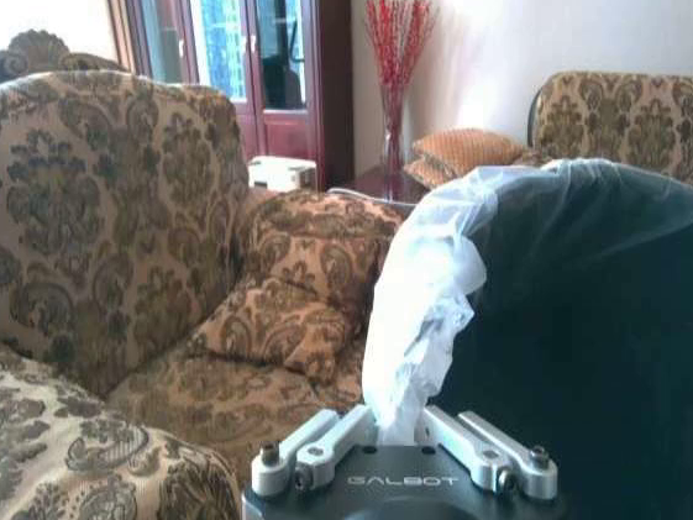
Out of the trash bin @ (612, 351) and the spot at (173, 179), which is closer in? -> the trash bin @ (612, 351)
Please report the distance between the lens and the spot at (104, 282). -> 98.8 cm
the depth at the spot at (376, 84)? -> 254.2 cm
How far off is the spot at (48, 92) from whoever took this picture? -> 95.1 cm
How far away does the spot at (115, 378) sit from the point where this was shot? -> 100.0 cm
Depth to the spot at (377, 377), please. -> 16.8 cm
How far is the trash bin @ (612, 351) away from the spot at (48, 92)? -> 115.3 cm
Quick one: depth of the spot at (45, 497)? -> 44.9 cm
